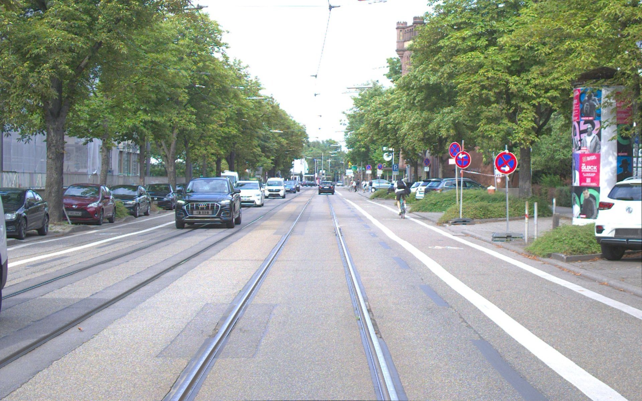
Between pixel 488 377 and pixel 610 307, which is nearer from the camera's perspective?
pixel 488 377

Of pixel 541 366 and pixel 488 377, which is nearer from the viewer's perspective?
pixel 488 377

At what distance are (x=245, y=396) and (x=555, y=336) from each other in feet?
14.8

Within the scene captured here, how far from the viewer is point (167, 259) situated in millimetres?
21751

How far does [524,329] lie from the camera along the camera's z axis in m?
12.0

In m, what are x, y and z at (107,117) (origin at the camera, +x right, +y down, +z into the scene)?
(-9.22, -3.45, 50.08)

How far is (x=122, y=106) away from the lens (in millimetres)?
48550

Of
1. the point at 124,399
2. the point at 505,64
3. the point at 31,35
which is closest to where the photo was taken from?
the point at 124,399

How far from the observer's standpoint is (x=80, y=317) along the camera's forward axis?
12592 millimetres

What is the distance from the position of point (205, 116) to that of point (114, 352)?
5525 cm

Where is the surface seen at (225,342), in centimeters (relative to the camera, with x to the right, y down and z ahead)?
(-88, 136, 1076)

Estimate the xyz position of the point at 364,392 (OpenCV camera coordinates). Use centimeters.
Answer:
(33, 141, 830)

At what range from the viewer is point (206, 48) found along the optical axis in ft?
215

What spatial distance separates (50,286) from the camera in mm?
16225

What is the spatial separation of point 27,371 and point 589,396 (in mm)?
4273

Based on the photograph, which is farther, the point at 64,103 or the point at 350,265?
the point at 64,103

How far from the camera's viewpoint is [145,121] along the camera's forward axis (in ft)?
179

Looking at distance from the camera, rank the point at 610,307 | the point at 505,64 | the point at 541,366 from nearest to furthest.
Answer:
the point at 541,366 < the point at 610,307 < the point at 505,64

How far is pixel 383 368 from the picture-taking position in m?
9.39

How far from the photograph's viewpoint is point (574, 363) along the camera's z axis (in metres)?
9.76

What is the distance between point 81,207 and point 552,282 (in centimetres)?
2631

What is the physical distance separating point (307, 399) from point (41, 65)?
2708 cm

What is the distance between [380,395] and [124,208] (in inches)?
1451
